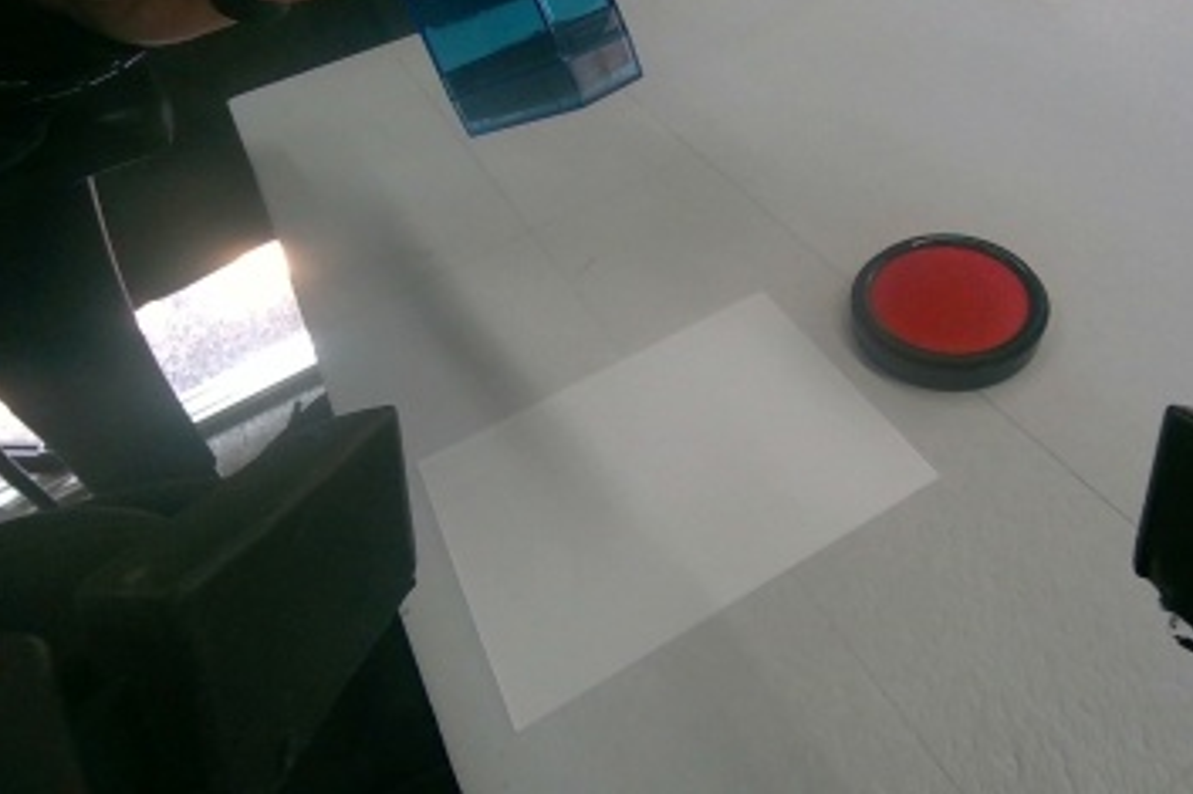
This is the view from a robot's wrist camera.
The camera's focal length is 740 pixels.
The stamp vs the paper, which is nearer the lens?
Answer: Going with the stamp.
Work out how long the paper is.
Answer: It's 0.146 metres long.
